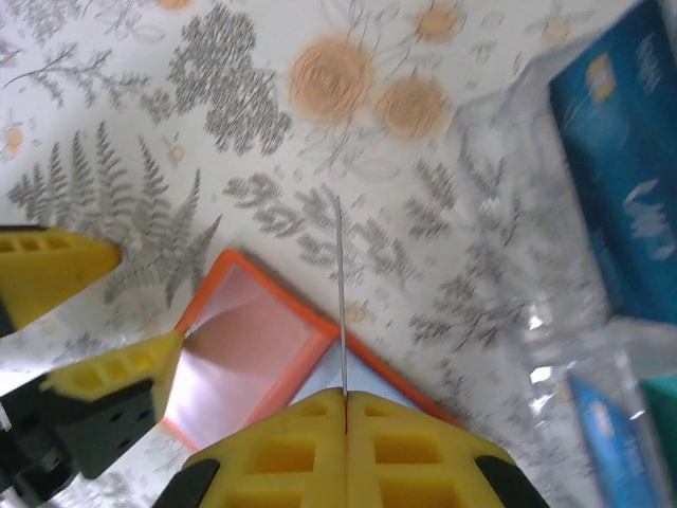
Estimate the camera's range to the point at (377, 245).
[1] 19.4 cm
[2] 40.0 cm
[1]
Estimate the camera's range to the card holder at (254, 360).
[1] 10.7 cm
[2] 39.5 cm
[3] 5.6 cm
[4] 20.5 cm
[4]
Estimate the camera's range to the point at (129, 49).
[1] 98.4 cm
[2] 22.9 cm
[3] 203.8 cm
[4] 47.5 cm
[2]
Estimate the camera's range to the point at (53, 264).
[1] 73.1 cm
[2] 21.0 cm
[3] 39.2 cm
[2]
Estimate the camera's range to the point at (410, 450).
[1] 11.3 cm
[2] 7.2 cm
[2]
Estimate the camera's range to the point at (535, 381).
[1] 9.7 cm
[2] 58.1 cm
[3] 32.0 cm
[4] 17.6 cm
[4]
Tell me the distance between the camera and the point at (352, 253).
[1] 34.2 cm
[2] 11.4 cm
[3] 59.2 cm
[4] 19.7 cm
[4]
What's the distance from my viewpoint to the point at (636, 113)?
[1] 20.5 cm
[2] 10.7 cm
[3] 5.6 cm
[2]
